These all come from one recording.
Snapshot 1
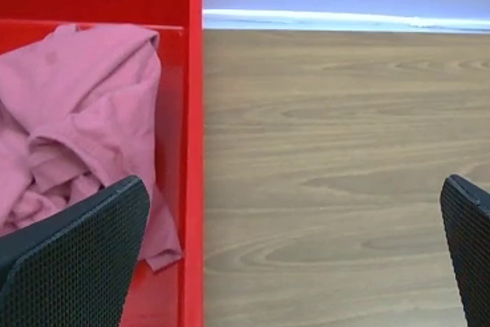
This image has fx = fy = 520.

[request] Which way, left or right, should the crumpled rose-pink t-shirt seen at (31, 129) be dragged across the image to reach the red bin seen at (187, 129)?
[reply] right
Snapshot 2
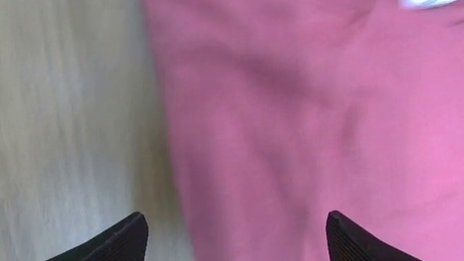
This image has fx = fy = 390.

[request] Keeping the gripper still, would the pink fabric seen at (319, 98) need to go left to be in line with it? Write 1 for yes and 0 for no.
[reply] 1
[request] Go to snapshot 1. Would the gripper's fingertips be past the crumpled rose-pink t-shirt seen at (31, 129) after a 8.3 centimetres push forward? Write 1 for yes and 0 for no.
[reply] 0
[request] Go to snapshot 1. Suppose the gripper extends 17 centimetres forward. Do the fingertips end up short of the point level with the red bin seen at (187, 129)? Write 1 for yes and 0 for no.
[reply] 1
